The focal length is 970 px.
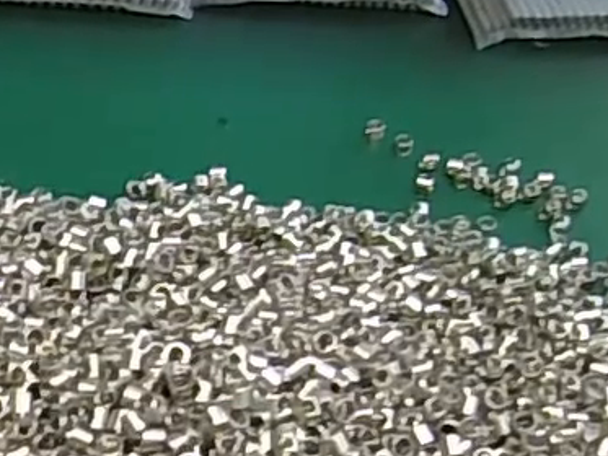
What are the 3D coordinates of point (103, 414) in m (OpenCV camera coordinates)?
(-0.079, 0.074, 0.397)

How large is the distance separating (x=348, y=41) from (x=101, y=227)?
10.07 inches

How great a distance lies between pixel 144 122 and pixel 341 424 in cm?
26.0

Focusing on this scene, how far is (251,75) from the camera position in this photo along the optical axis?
0.630 m

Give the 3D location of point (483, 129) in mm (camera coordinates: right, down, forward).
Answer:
(113, -62, 603)

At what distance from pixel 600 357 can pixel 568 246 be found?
0.290 feet

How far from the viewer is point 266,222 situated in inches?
19.93

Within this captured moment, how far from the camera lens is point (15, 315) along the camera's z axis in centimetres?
43.6

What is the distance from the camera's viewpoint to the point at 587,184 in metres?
0.559

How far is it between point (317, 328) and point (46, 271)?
0.428 feet

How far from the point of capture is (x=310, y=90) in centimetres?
62.4

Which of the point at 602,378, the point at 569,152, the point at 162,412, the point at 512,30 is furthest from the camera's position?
the point at 512,30

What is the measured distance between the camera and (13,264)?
0.464 m

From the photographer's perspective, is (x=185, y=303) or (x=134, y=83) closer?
(x=185, y=303)

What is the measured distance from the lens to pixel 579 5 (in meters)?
0.690

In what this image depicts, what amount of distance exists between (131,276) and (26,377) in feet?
0.251

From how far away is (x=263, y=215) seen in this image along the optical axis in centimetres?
51.0

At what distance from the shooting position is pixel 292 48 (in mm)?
658

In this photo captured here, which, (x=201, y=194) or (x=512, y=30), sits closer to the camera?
(x=201, y=194)

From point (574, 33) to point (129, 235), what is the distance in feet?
1.242

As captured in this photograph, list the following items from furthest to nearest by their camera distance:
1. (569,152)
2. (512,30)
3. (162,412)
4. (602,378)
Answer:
(512,30)
(569,152)
(602,378)
(162,412)

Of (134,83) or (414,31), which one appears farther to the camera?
(414,31)

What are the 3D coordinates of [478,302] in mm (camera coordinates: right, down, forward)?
(85, 36, 474)
